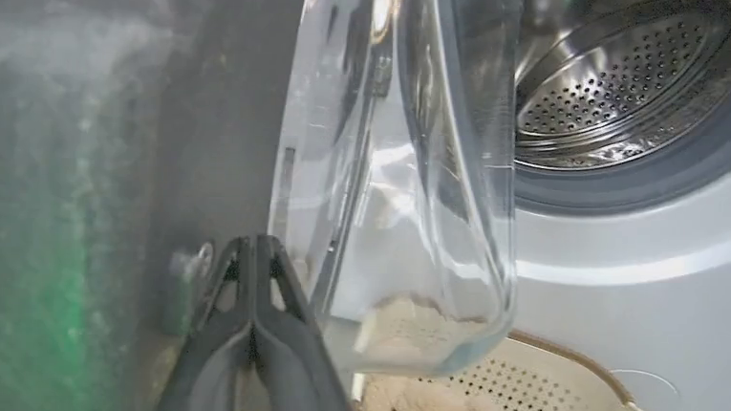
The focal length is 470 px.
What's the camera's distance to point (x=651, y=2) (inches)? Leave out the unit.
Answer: 30.3
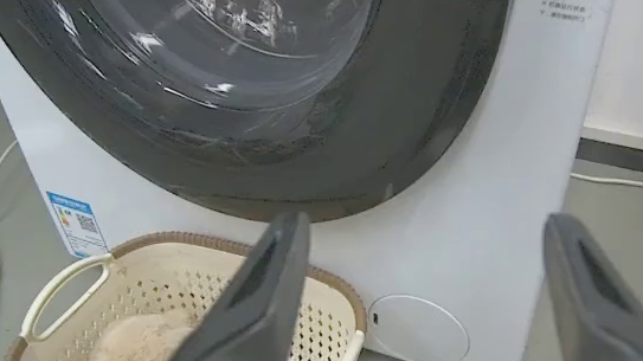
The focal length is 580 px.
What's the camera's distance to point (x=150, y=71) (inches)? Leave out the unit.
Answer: 22.3
